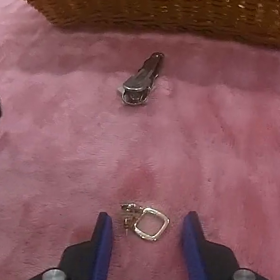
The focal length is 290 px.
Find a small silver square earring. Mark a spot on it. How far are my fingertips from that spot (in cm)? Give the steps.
Where the fingertips would meet: at (151, 233), depth ≈ 12.9 cm
Small silver square earring: at (148, 222), depth ≈ 12.5 cm
Forward = object depth − fingertip depth = 12.5 − 12.9 = -0.4 cm
Right of the fingertips ≈ -0.1 cm
Down from the fingertips ≈ -0.6 cm
Straight-line distance = √(forward² + right² + down²) = √((-0.4)² + (-0.1)² + (-0.6)²) = 0.7 cm
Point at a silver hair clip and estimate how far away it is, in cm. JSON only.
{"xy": [141, 78], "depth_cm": 17.7}
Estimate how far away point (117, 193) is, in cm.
13.6
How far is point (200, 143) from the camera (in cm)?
14.9
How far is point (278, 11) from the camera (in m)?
0.17
